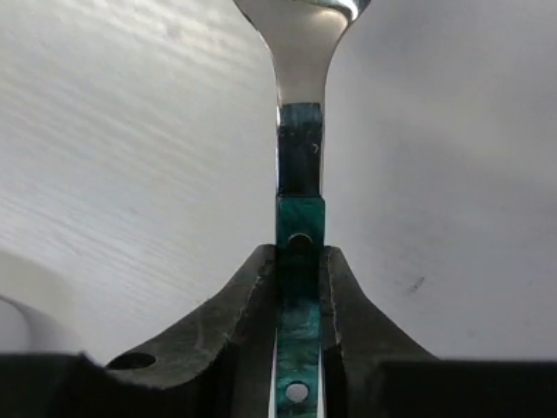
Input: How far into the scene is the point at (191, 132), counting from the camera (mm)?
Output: Looks like 205 millimeters.
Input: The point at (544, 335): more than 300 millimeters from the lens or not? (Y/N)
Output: N
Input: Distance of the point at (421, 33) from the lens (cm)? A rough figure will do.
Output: Around 19 centimeters.
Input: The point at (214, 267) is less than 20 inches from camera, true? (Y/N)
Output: Y
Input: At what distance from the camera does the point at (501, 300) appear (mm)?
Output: 215 millimeters.
